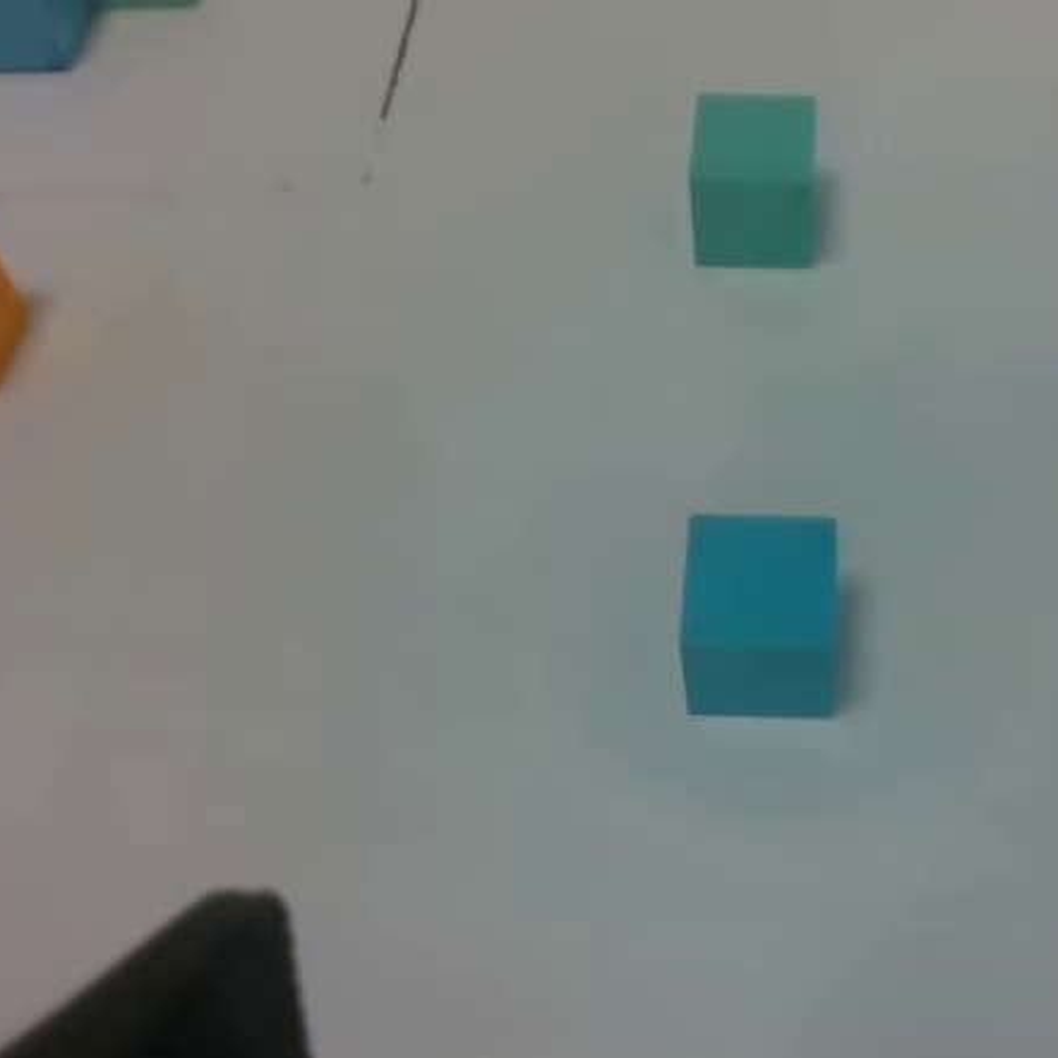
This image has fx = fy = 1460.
Query: How far away does the teal-green cube at [754, 178] sit from the point where this was shot? Reply in plain English.
Result: The distance between the camera and the teal-green cube at [754, 178] comes out to 19 in.
Query: 4 in wide hole, the sky-blue cube at [761, 615] pass or not
Result: Yep
